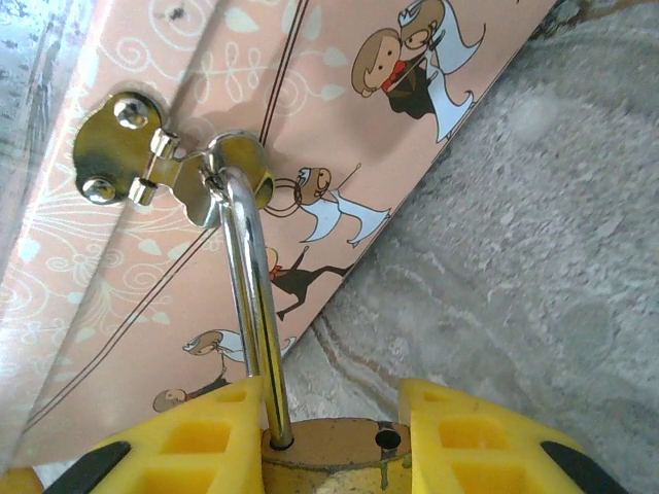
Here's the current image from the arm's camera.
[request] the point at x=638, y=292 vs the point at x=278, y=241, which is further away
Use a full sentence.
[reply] From the camera's viewpoint, the farther of the point at x=638, y=292 and the point at x=278, y=241 is the point at x=278, y=241.
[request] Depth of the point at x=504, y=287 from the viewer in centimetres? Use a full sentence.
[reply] From the viewpoint of this photo, the point at x=504, y=287 is 10.3 cm away.
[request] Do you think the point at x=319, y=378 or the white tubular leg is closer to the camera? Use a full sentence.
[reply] The camera can't see the white tubular leg from here.
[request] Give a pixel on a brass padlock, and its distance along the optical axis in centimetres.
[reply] x=340, y=459, 7.2 cm
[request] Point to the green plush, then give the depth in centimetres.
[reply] I can't tell, because I don't see any green plush.
